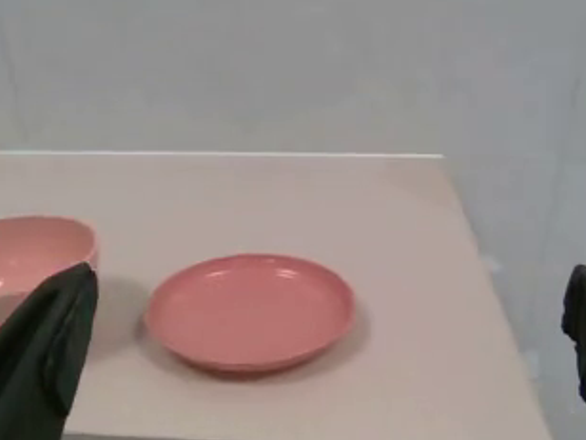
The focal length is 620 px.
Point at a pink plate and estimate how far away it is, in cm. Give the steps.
Position in the image: (250, 311)
Edge pixels: (147, 314), (352, 314)
Span in the image = 352 - 147 = 205 px
Actual span ~ 16.4 cm
Depth = focal length * actual span / span in the image = 620 * 16.4 / 205 = 49.6 cm
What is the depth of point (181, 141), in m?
0.918
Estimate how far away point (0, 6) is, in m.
0.843
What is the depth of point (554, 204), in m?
0.897
